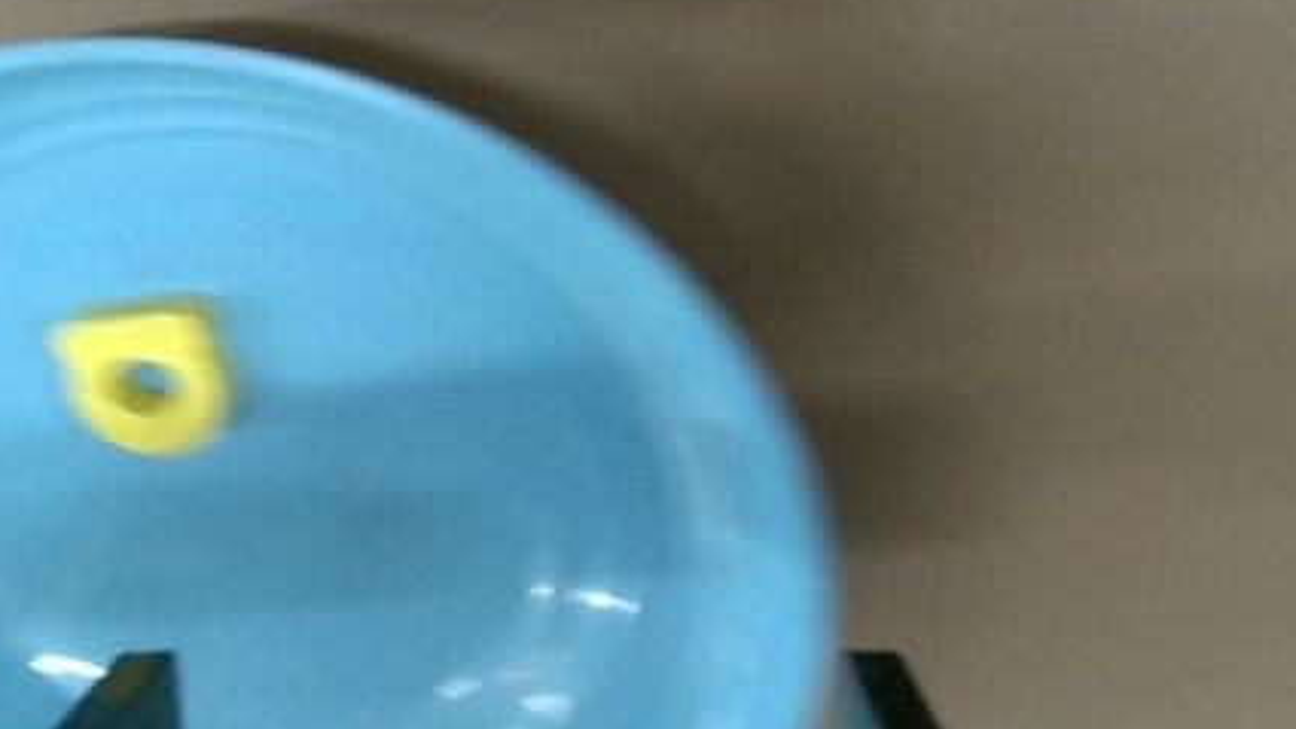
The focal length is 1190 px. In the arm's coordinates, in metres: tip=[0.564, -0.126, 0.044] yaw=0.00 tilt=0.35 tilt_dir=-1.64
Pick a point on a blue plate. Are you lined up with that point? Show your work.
Blue plate: pixel (489, 581)
Going straight down, the gripper lands at: (534, 488)
Offset right in the picture ≈ -0.009 m
Offset up in the picture ≈ -0.020 m
Picture right, in the arm's axes = (cos(yaw), sin(yaw)) = (cos(0.00), sin(0.00)) = (1.000, 0.000)
Picture up, in the arm's axes = (-sin(yaw), cos(yaw)) = (0.000, 1.000)
Move = offset right × picture right + offset up × picture up = -0.009 × (1.000, 0.000) + (-0.020) × (0.000, 1.000) = (-0.009, -0.020) m
New position = tip + move = (0.564, -0.126) + (-0.009, -0.020) = (0.555, -0.146) m
Length of the move = √((-0.009)² + (-0.020)²) = 0.022 m
Lined up (within 0.02 m)? 0.022 ≥ 0.02, so no
